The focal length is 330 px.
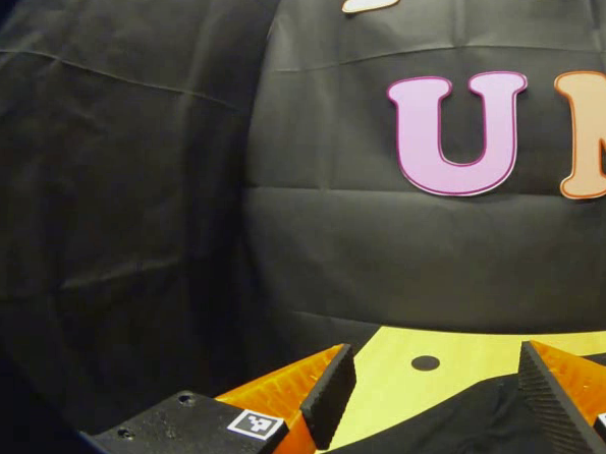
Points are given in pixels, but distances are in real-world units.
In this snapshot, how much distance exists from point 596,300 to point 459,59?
685 millimetres

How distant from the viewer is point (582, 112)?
0.399 m

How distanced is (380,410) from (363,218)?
1.536ft

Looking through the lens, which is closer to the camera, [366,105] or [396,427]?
[396,427]

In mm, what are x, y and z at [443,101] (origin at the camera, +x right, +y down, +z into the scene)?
(286, -310, 594)

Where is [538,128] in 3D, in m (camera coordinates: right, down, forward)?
(0.444, -0.219, 0.473)

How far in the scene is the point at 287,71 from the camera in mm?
843

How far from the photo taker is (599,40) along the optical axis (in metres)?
0.341

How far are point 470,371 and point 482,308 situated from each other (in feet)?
0.648

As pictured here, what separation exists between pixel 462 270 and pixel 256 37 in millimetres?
915

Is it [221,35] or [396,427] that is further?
[221,35]

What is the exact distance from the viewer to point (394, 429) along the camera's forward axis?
357 mm

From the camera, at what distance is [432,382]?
1.458 ft

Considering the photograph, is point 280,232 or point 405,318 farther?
point 280,232

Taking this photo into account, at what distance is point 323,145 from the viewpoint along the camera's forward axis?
78.7 cm

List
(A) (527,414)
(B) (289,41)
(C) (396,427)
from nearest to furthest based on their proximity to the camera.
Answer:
(A) (527,414) → (C) (396,427) → (B) (289,41)

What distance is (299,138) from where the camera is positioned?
82.4 cm

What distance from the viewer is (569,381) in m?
0.075

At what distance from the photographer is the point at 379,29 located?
0.670m

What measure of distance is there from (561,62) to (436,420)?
2.574 ft

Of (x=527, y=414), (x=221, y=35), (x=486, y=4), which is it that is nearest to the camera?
(x=527, y=414)

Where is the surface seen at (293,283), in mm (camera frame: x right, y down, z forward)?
(-31, 168, 854)

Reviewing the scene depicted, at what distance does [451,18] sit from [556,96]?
1.109 feet
